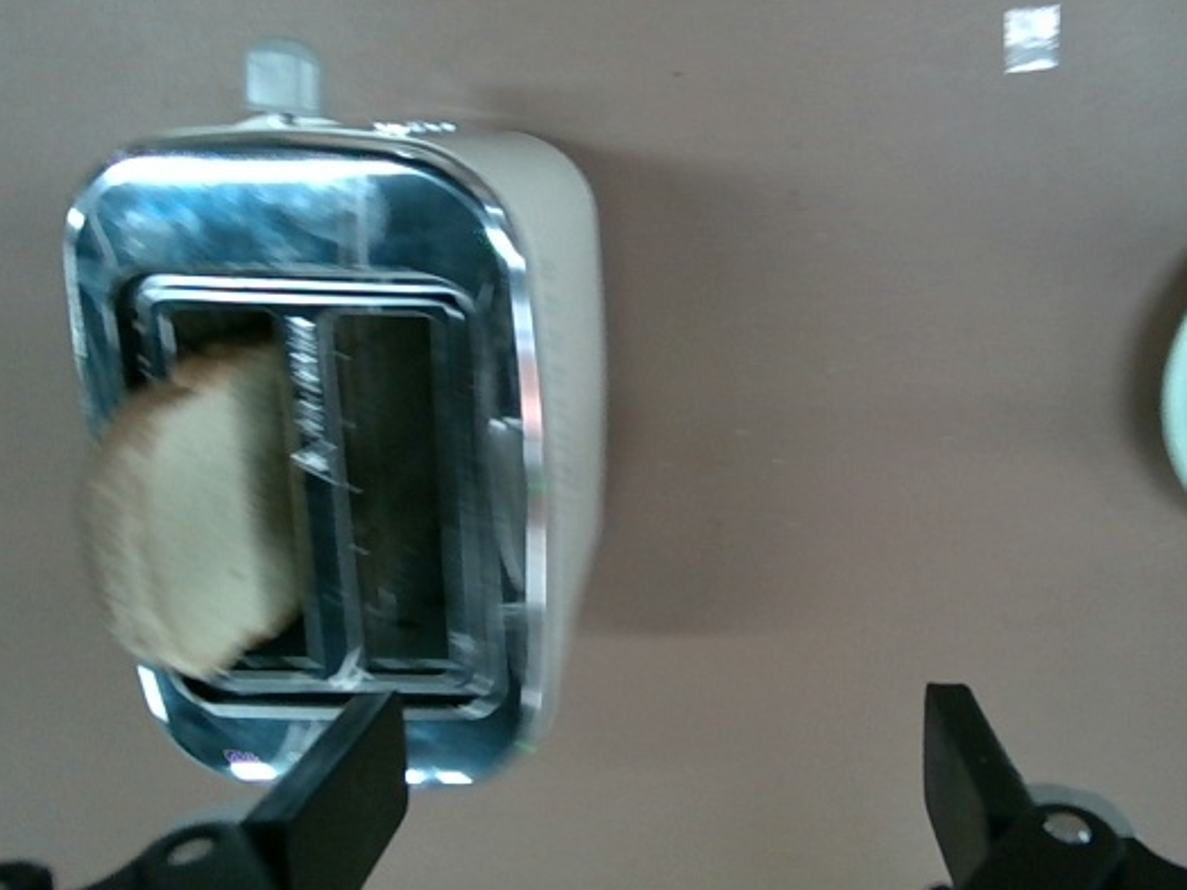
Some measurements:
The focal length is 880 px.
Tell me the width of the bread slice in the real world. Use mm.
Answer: 68 mm
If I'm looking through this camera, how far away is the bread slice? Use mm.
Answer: 275 mm
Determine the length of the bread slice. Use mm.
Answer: 103 mm
